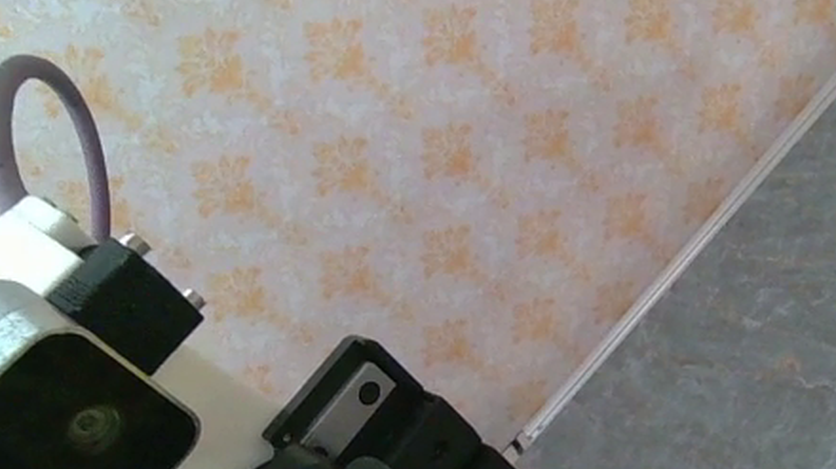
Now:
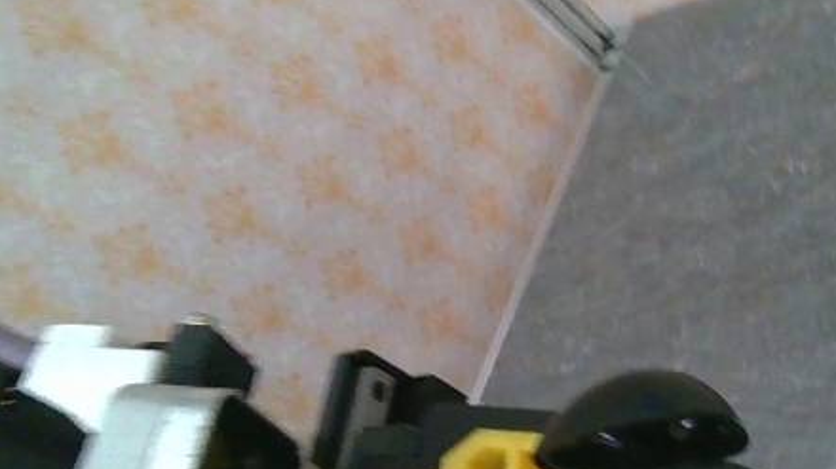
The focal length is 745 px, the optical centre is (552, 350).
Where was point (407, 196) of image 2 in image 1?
[641, 69]
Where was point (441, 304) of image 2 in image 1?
[636, 199]
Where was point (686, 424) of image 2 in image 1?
moved
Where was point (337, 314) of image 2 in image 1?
[526, 177]
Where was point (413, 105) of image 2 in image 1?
out of view
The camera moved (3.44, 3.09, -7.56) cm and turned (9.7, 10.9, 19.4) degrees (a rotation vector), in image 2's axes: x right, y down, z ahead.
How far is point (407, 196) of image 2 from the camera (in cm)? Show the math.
In image 1: (641, 69)
Lens distortion: small
Without the rotation = (641, 69) rotated by (-9.7, -10.9, -19.4) degrees = (427, 213)
Disparity in x = 427 - 407 = 20 px
Pixels from centre = 427 - 552 = -125 px
Depth = (focal length × move right - pixels from centre × move ahead) / disparity = (745 × 3.44 - (-125) × (-7.56)) / 20 = (2562.8 - 945) / 20 = 1617.8 / 20 = 80.9 cm
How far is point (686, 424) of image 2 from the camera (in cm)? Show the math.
In image 1: it moved, so can't triangulate
Depth ≈ 14.3 cm
